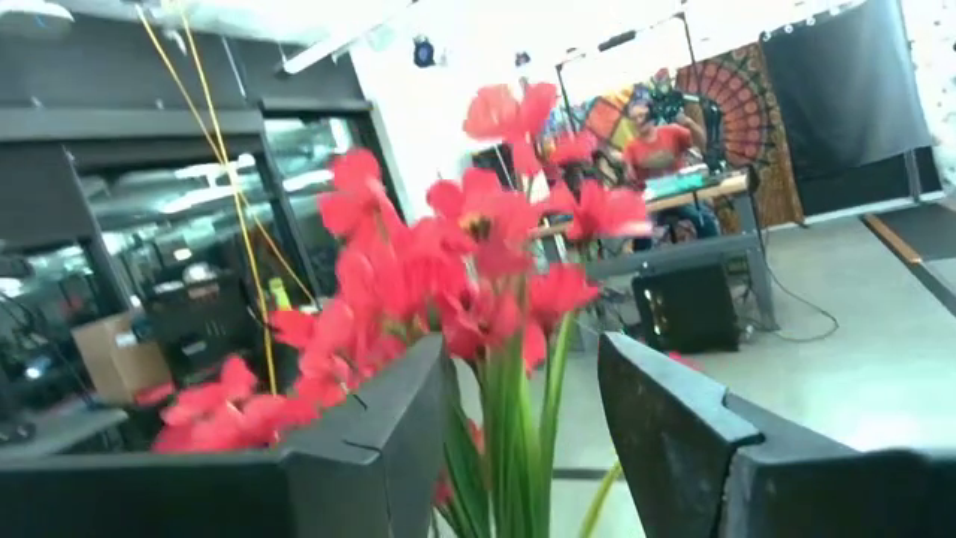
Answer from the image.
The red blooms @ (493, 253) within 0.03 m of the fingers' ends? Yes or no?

no

